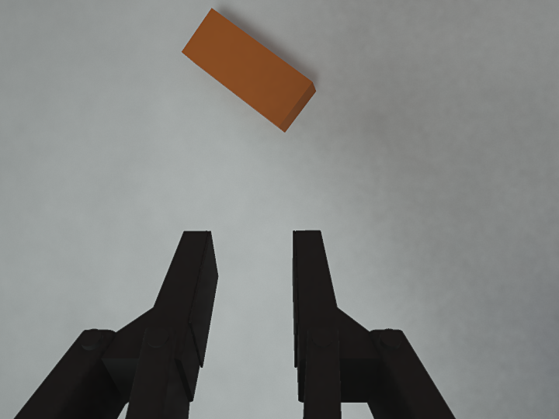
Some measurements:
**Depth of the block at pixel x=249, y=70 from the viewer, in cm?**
27.5

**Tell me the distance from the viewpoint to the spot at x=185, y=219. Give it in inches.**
12.2

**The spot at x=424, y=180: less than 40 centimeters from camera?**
yes

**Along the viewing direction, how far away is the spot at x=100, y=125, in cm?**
32.5

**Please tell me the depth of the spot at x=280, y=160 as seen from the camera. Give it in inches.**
11.6

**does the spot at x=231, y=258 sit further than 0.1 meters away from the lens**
yes

